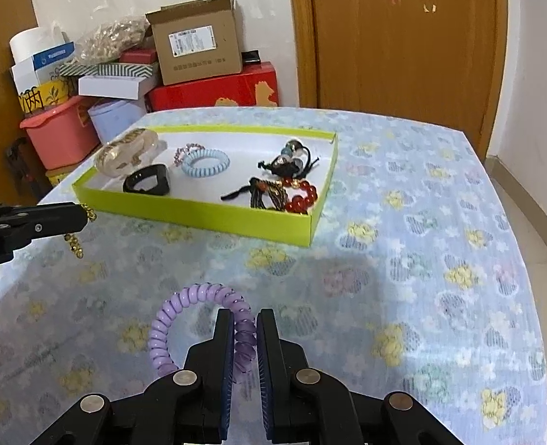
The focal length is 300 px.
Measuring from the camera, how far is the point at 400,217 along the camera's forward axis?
0.855 ft

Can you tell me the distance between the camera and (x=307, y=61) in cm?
92.8

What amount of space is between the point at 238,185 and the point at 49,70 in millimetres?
898

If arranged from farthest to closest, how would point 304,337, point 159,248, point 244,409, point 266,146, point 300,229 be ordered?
point 266,146 > point 159,248 > point 300,229 > point 304,337 > point 244,409

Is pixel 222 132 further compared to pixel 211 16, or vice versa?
pixel 211 16

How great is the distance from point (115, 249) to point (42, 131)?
2.612 ft

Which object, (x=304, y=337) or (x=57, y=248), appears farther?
(x=57, y=248)

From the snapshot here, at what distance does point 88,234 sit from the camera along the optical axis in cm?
27.2

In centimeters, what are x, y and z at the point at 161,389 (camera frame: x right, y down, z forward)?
(-2.7, 4.1, 6.2)

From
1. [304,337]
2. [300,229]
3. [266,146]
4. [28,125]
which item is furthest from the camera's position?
[28,125]

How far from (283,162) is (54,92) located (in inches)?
33.17

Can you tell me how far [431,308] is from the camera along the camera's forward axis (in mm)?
187

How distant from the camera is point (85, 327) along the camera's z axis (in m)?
0.187

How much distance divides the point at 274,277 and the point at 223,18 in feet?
2.644

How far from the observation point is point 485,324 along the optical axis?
169mm

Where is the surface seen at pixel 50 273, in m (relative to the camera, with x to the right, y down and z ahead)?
(-0.217, 0.047, 0.231)

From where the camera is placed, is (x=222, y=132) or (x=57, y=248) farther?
(x=222, y=132)

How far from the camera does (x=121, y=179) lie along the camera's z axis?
34.7 centimetres

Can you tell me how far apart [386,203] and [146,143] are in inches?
11.74

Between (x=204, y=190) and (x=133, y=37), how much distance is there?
0.689 metres

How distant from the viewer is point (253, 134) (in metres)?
0.356

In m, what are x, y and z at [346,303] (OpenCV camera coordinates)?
(0.051, 0.055, 0.197)

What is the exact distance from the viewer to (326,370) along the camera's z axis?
16.1 centimetres
